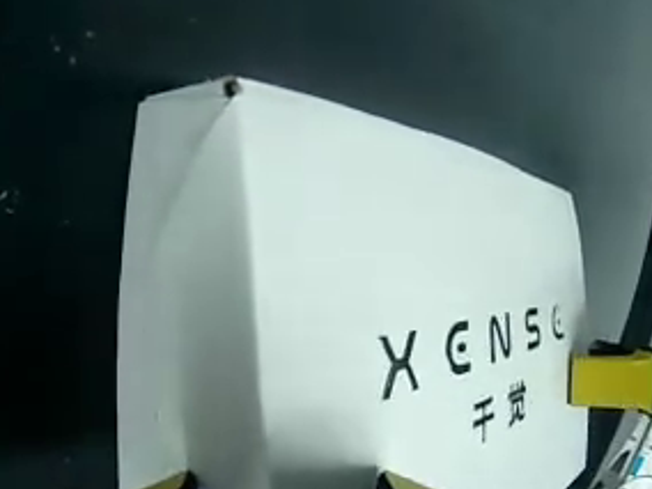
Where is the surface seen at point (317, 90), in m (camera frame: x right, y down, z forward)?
(-0.002, -0.052, 0.157)

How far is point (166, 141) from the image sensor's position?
10.9 cm

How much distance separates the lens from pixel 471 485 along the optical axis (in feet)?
0.46

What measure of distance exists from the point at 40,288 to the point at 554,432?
0.21 metres

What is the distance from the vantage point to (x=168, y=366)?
10.9 cm

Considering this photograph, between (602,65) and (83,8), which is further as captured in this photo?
(602,65)

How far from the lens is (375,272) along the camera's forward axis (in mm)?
116

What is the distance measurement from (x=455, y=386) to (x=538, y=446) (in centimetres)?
8.0

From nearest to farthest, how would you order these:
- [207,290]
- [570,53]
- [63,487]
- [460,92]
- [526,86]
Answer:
[207,290] → [63,487] → [460,92] → [526,86] → [570,53]

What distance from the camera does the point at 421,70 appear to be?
0.19 metres

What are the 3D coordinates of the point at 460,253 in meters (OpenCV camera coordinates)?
(0.040, 0.002, 0.142)

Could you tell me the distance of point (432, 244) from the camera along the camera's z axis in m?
0.13

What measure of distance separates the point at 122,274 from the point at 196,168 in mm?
42

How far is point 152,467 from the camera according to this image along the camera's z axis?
0.381ft

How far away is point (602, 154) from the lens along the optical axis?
0.36m

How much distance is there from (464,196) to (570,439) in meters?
0.15

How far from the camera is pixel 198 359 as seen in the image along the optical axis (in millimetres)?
102

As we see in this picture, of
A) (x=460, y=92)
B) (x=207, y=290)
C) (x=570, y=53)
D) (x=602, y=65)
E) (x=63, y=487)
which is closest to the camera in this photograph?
(x=207, y=290)

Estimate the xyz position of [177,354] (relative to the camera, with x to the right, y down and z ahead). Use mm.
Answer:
(-34, 25, 107)

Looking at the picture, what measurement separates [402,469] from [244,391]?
53mm

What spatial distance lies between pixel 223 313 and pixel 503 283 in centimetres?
10.4

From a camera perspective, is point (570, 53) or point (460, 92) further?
point (570, 53)
